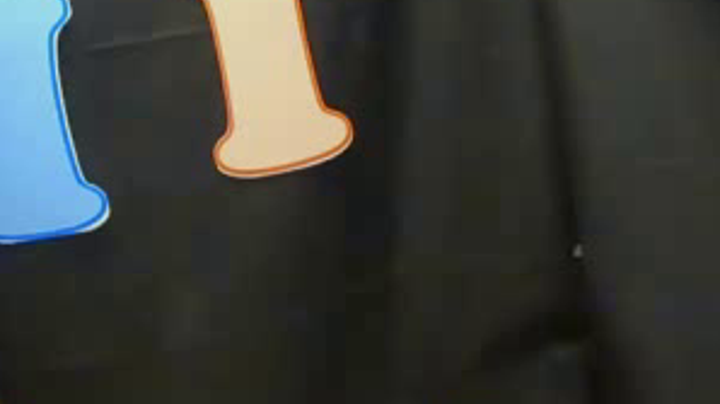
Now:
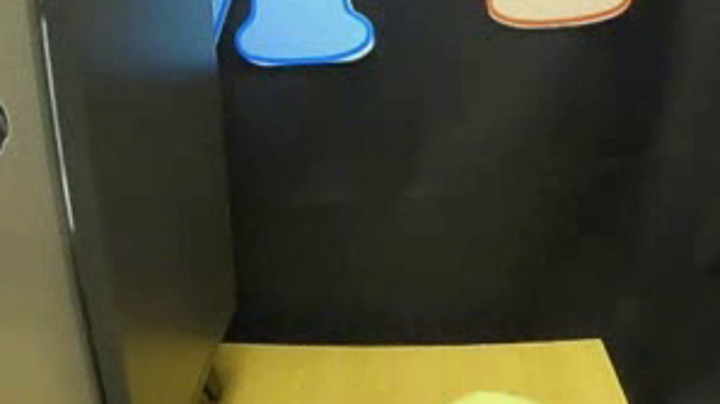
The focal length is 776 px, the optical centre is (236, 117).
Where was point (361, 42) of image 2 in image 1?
[97, 211]
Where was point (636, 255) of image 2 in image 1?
[397, 362]
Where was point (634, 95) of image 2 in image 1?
[368, 221]
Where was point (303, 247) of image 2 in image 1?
out of view
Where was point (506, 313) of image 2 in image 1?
out of view
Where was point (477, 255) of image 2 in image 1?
[243, 388]
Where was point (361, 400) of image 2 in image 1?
out of view
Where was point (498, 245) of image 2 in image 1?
[262, 376]
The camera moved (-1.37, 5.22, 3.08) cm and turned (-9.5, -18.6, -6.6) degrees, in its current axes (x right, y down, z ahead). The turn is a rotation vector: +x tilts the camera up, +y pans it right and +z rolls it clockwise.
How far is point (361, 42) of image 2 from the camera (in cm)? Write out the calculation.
Match in image 1: (97, 211)
Lens distortion: too large to triangulate
Depth: about 78.0 cm
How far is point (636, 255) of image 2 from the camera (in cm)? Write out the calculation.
Match in image 1: (397, 362)
Lens distortion: too large to triangulate
Depth: about 78.3 cm
